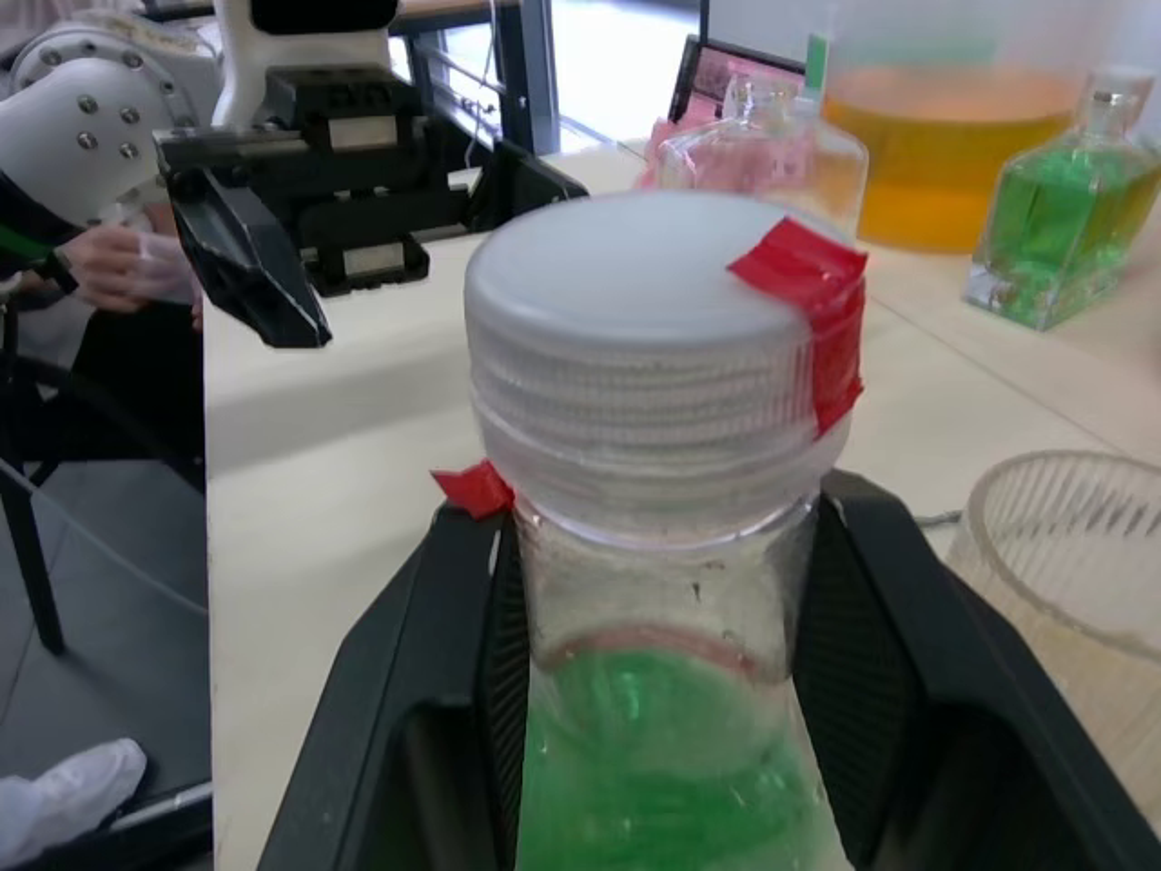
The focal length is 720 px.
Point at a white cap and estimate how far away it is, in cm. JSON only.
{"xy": [643, 398], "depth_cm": 5.9}
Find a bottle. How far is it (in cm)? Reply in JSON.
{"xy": [1074, 198], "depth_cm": 37.7}
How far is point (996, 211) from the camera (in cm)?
40.7
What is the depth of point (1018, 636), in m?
0.062
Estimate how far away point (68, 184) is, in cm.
25.4
